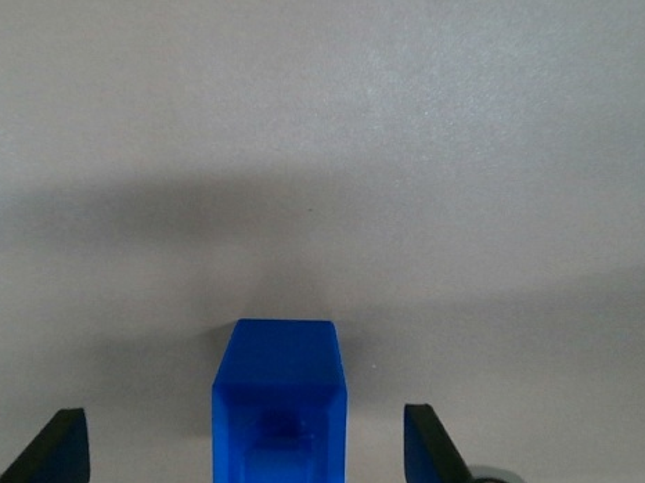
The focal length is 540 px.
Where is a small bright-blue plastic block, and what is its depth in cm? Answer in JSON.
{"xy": [280, 385], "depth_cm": 17.7}
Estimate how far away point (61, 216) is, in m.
0.240
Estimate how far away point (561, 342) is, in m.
0.241
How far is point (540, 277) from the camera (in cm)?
23.7
